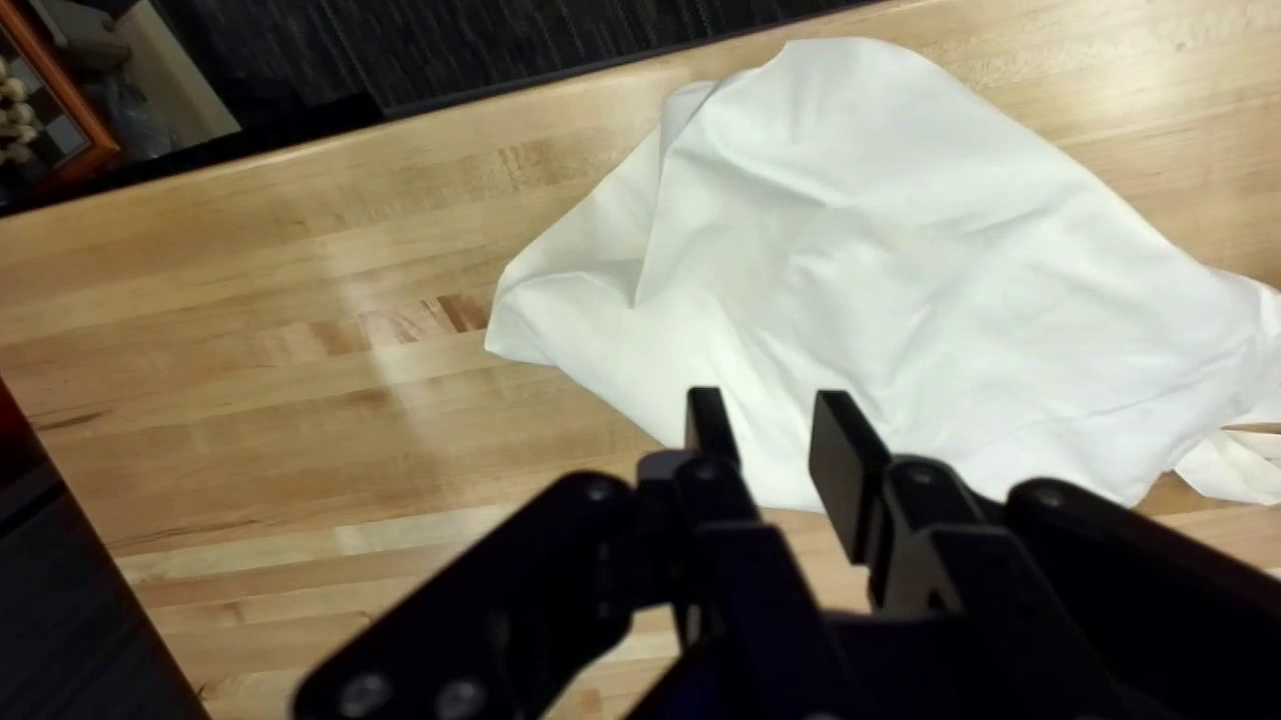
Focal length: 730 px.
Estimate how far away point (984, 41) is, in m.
0.374
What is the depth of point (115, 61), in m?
1.219
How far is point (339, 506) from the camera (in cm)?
54.1
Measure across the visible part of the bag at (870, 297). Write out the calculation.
True size ≈ 42.4 cm
Edges: (626, 159), (1229, 500)
Apparent size = sqrt((1229 - 626)^2 + (500 - 159)^2) = 693 px
